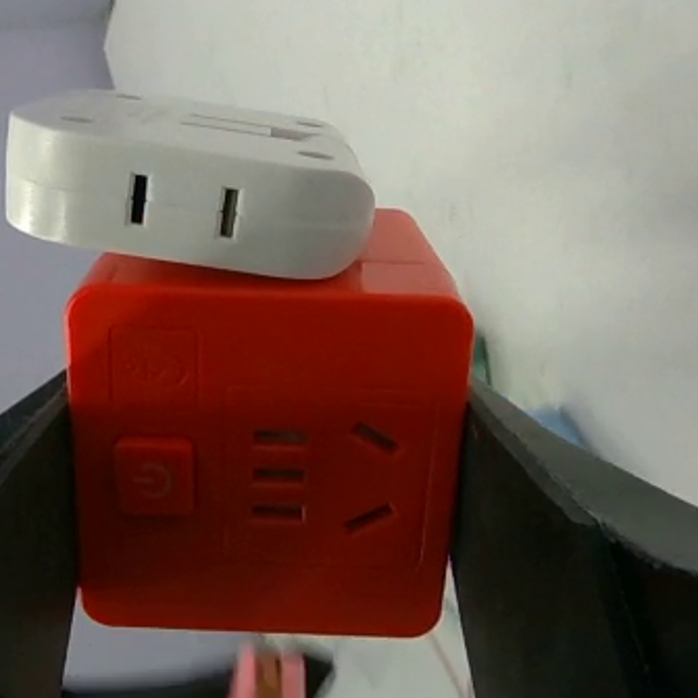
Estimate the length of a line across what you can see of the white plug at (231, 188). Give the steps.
Physical span ≈ 5.2 cm
Edges: (7, 156), (374, 209)
Apparent span = sqrt((374 - 7)^2 + (209 - 156)^2) = 371 px
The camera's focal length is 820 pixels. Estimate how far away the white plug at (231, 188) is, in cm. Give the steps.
Distance = focal length * physical span / apparent span = 820 * 5.2 / 371 = 11.5 cm
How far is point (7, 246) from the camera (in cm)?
82.2
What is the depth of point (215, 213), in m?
0.110
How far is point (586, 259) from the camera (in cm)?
26.5
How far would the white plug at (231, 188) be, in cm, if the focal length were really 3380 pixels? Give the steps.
Distance = focal length * physical span / apparent span = 3380 * 5.2 / 371 = 47.4 cm
